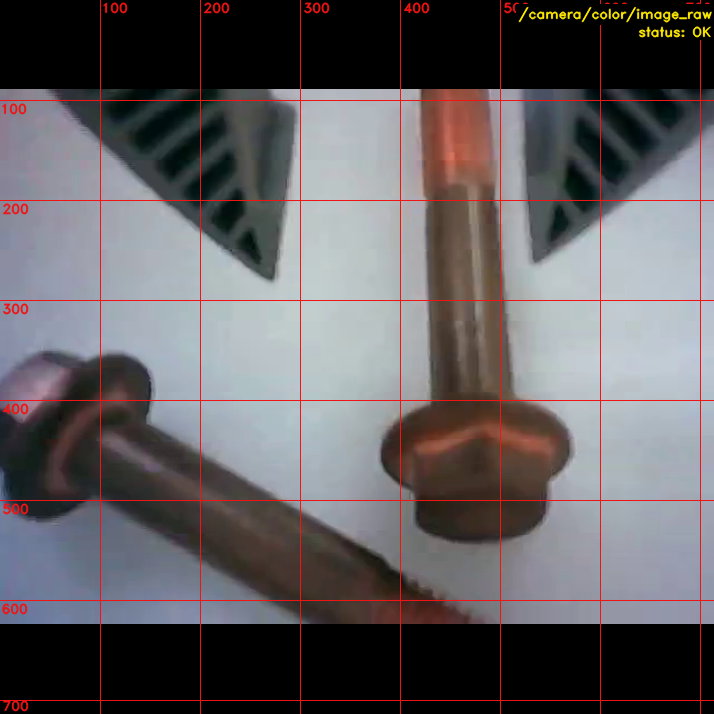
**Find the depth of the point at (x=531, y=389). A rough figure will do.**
15 centimeters

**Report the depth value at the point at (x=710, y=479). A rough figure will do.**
17 centimeters

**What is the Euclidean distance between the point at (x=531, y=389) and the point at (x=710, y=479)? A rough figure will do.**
8 centimeters

